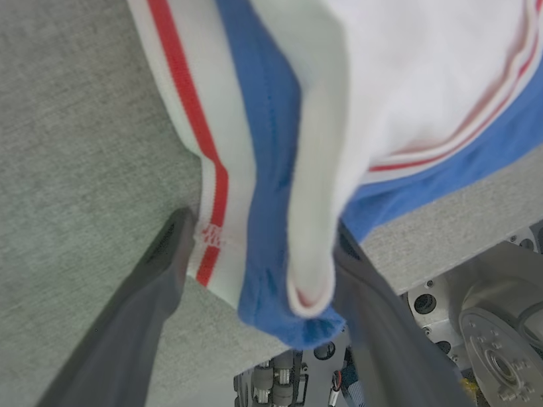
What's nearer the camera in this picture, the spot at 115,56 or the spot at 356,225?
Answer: The spot at 115,56
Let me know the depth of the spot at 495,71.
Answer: 10.0 centimetres
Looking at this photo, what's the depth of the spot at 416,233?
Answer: 14.3 centimetres
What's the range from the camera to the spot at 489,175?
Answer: 13.1 centimetres
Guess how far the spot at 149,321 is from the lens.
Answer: 7.0 centimetres
